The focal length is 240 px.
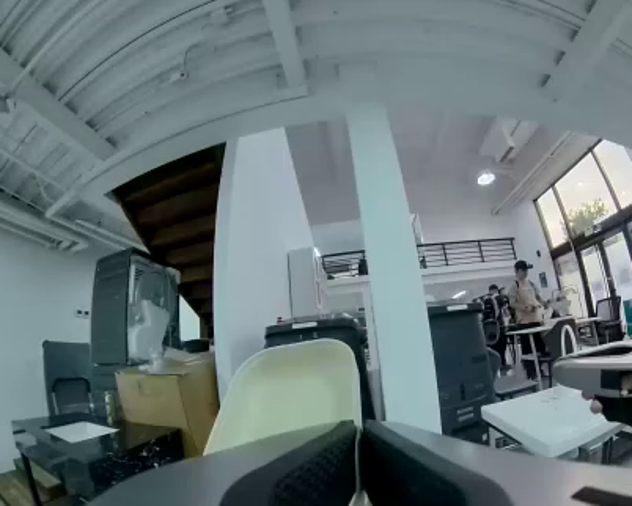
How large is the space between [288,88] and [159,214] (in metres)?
1.76

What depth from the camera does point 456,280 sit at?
16.929 ft

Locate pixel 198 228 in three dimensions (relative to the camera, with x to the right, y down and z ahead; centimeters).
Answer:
(-120.2, -27.5, 242.5)

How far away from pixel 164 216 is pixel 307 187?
3735 mm

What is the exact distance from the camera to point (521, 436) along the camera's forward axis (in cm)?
46.9

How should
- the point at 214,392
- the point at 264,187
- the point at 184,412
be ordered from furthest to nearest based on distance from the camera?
the point at 264,187, the point at 214,392, the point at 184,412

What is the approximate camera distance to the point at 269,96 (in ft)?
4.92

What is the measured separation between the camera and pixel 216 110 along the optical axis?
1567mm

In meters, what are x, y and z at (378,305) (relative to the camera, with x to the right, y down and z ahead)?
(0.241, 0.203, 0.887)

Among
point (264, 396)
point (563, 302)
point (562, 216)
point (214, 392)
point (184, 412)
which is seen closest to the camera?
point (264, 396)

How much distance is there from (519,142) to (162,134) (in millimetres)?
6688

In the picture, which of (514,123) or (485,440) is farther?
(514,123)

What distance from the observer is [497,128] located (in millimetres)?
4156

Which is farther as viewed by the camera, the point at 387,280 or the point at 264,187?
the point at 264,187

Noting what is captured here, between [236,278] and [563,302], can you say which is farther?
[563,302]

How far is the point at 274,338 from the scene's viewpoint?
1.24m

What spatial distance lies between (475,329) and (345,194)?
5.15m

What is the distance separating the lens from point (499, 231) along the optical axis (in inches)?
206.60

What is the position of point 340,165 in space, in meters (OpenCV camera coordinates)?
(0.497, -1.930, 5.218)

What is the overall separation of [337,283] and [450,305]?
4.57 m

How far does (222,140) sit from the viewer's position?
1.76 m

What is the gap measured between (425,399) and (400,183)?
950 millimetres

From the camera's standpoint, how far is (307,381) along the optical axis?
13.4cm
